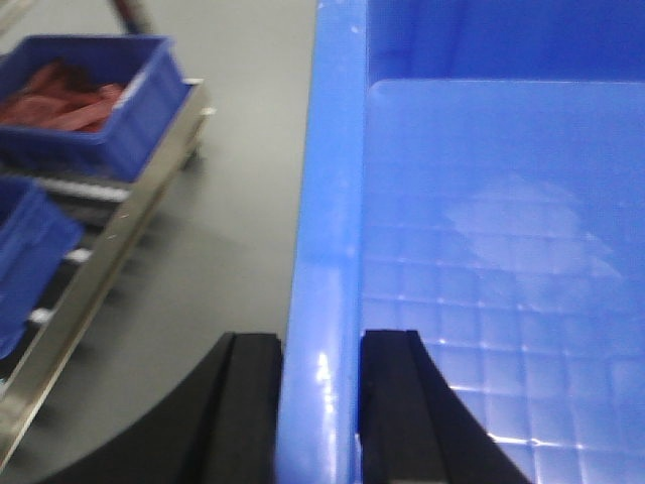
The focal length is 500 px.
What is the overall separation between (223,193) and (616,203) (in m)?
1.183

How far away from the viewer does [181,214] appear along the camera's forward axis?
1376 millimetres

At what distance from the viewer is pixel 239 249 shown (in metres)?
1.296

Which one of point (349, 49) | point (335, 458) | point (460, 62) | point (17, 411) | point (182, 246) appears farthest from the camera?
point (182, 246)

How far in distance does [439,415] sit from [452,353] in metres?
0.180

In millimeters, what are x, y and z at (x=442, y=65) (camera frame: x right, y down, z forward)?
(86, -101, 326)

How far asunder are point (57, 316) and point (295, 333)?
1093 mm

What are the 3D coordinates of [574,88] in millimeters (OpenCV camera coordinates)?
(168, -84, 319)

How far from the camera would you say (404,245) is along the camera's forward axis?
0.956 feet

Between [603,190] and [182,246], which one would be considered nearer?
[603,190]

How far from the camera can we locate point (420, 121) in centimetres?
31.6

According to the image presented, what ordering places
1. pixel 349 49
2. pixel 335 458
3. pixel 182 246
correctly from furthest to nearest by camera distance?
pixel 182 246 > pixel 349 49 > pixel 335 458

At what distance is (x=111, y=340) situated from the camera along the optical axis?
1.146 metres

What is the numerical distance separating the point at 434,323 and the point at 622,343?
0.318 ft

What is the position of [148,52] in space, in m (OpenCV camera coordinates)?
(-0.412, -0.427, 1.280)

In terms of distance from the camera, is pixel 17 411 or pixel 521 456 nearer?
pixel 521 456

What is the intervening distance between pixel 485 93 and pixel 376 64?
0.076m

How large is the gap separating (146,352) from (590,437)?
103.7 centimetres

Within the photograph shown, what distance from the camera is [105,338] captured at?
1151 mm

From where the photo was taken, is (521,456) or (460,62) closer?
(521,456)

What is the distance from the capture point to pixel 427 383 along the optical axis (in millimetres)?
93

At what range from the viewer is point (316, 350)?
0.092 m

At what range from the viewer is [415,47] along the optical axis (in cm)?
33.1
